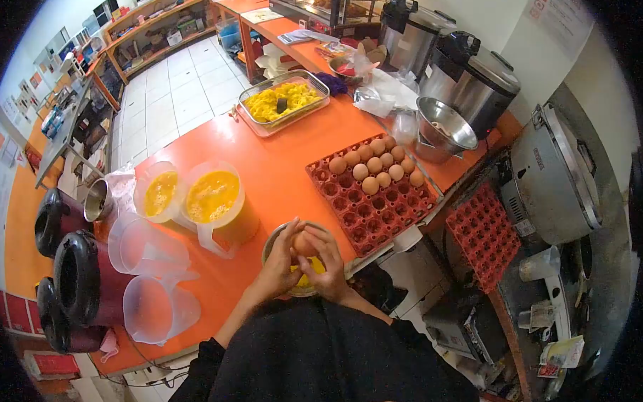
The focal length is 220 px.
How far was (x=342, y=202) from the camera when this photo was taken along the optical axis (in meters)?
0.565

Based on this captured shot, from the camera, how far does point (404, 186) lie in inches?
23.06

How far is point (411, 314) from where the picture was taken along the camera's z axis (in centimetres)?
131.7

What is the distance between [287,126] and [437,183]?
1.819 ft

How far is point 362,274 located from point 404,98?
101.7 cm

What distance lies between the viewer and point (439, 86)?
2.123ft

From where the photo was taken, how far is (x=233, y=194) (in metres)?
0.390

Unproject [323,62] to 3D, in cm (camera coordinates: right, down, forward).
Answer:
(1.6, -67.5, 91.0)

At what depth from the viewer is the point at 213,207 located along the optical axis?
0.380 m

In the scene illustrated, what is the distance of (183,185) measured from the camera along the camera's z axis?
387 mm

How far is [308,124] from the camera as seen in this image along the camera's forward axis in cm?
69.4

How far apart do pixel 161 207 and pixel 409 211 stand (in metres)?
0.613

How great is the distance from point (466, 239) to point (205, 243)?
2.235 feet

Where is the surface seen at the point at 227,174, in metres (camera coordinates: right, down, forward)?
(-0.188, -0.053, 0.407)

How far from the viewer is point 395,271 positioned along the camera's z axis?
1.344 metres

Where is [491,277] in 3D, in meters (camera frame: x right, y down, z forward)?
(0.554, 0.246, 0.513)

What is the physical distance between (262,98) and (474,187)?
2.763 feet
